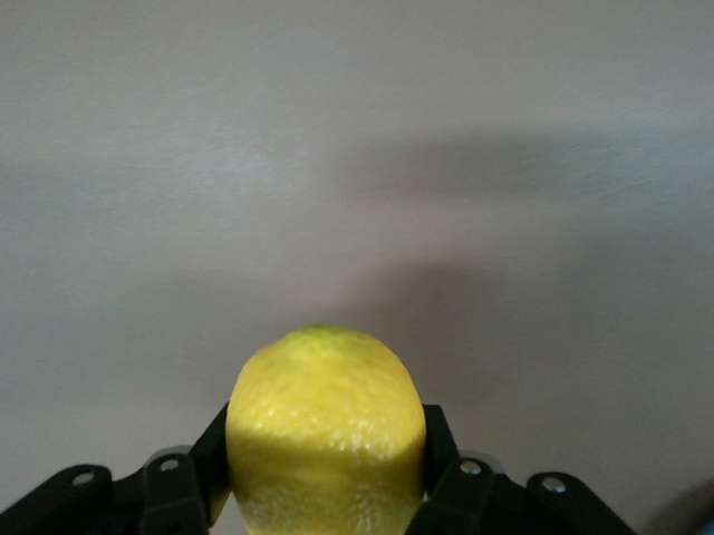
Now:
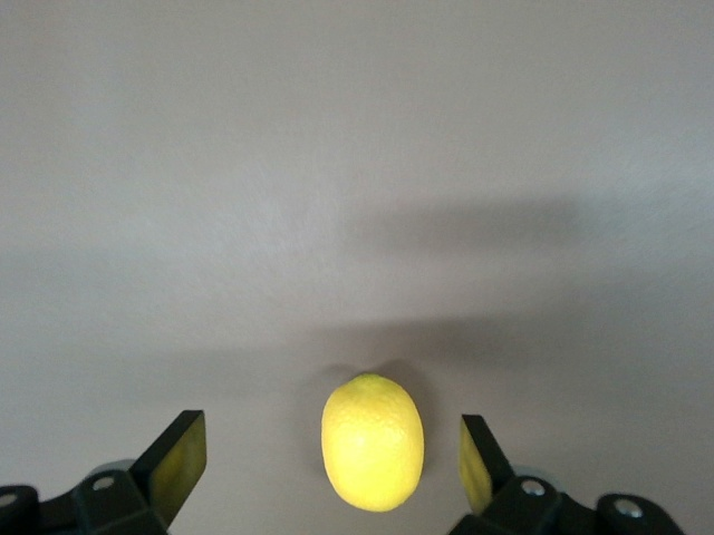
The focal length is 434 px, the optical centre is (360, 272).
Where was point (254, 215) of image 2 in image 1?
[69, 168]
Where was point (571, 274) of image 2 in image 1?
[429, 259]
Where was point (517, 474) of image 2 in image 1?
on the gripper
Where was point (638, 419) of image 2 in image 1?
[489, 414]
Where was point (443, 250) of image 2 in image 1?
[287, 223]
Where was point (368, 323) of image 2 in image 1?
[203, 300]
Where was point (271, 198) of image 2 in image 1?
[88, 150]
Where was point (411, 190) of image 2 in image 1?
[251, 150]
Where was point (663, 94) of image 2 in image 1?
[542, 59]
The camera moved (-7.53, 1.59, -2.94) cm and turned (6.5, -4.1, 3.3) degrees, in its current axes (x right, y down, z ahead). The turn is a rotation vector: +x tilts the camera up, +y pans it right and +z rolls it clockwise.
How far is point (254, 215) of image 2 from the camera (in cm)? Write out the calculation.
Match in image 1: (69, 168)
Lens distortion: small
Without the rotation = (69, 168) rotated by (-6.5, 4.1, -3.3) degrees = (113, 237)
Shift in x = 113 - 254 = -141 px
Pixels from centre = 113 - 360 = -247 px
Depth = (focal length × move right - pixels from centre × move ahead) / shift = (434 × (-7.53) - (-247) × (-2.94)) / (-141) = (-3268.02 - 726.18) / (-141) = -3994.2 / (-141) = 28.3 cm
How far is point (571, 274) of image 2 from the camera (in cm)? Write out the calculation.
Match in image 1: (429, 259)
Lens distortion: small
Without the rotation = (429, 259) rotated by (-6.5, 4.1, -3.3) degrees = (462, 304)
Shift in x = 462 - 571 = -109 px
Pixels from centre = 462 - 360 = 102 px
Depth = (focal length × move right - pixels from centre × move ahead) / shift = (434 × (-7.53) - 102 × (-2.94)) / (-109) = (-3268.02 - (-299.88)) / (-109) = -2968.14 / (-109) = 27.2 cm
